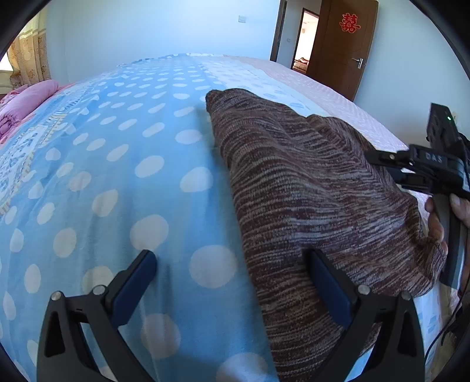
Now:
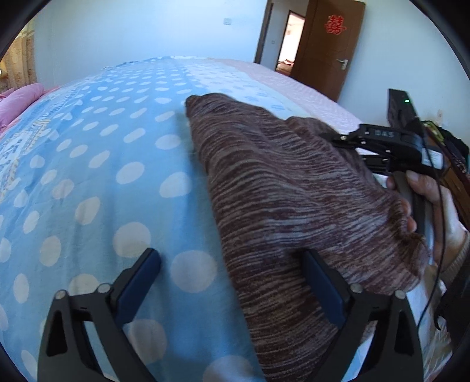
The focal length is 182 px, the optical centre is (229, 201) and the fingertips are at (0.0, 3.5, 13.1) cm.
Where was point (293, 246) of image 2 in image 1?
[310, 246]
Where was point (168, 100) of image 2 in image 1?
[186, 96]
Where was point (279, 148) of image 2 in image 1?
[301, 146]
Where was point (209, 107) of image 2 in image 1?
[231, 102]
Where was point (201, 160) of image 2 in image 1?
[223, 155]
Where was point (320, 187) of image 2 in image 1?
[341, 187]
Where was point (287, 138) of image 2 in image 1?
[308, 136]
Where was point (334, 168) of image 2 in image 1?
[355, 169]
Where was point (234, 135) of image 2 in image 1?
[257, 132]
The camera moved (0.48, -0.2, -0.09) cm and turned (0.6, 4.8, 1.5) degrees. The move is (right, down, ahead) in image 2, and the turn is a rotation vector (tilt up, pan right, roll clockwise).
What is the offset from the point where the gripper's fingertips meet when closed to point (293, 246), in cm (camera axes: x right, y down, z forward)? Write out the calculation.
In image 1: (310, 246)
Lens distortion: small
With the camera's turn undone = (310, 246) rotated by (-0.6, -4.8, -1.5) degrees = (294, 245)
Shift in x = 294 - 293 = 1 px, too small to triangulate
Depth by eye ≈ 10.3 cm
Right of the camera ≈ 3.9 cm
Down from the camera ≈ 2.8 cm
Offset = (right, down, depth) - fingertips = (3.9, 2.8, 10.3) - (0.0, 3.5, 13.1) = (3.9, -0.7, -2.8) cm
Between the fingers? maybe
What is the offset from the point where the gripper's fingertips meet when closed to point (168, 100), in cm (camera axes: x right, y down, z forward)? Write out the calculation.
In image 1: (186, 96)
Lens distortion: too large to triangulate
Depth by eye ≈ 25.2 cm
Right of the camera ≈ -10.0 cm
Down from the camera ≈ -16.4 cm
Offset = (right, down, depth) - fingertips = (-10.0, -16.4, 25.2) - (0.0, 3.5, 13.1) = (-10.0, -19.9, 12.1) cm
Between the fingers? no
